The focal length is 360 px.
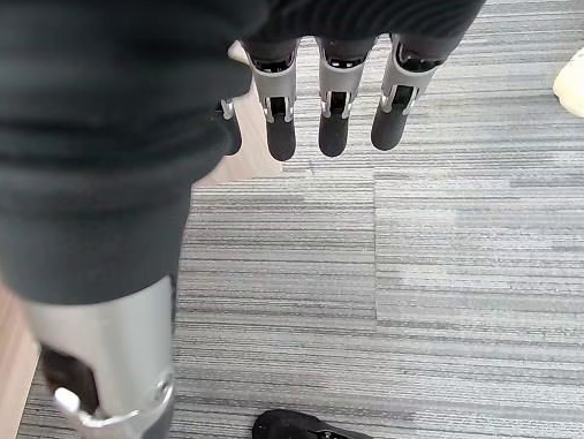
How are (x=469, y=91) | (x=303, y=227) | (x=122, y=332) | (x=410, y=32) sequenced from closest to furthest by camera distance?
(x=122, y=332)
(x=410, y=32)
(x=303, y=227)
(x=469, y=91)

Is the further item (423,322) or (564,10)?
(564,10)

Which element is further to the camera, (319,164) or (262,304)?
(319,164)

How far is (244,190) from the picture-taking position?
0.655 meters

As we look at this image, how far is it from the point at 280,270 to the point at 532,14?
67.9cm

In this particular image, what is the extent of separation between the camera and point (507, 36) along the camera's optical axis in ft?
2.429

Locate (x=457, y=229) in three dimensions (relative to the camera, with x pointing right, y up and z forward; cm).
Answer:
(26.1, -1.8, 60.3)

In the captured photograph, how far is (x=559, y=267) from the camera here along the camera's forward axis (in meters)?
0.569

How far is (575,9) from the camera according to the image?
751 millimetres

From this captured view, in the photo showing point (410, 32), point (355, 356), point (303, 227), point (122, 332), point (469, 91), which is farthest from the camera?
point (469, 91)

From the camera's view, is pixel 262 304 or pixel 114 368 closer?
pixel 114 368

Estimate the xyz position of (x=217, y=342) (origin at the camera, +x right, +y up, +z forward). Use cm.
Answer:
(-11.9, -19.6, 55.5)

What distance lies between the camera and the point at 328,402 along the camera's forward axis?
0.513 meters

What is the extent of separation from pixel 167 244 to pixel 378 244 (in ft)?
1.843

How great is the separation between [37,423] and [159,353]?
655 mm

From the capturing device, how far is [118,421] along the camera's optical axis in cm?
7.1

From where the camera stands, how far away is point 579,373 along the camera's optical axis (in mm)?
512

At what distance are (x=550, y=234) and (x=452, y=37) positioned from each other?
0.606 m

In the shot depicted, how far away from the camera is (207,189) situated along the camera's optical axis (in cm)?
66.3

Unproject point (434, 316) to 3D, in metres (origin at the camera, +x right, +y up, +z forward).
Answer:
(0.212, -0.145, 0.552)

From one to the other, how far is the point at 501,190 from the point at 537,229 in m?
0.079

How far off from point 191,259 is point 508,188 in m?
0.531

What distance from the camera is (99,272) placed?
0.188 ft
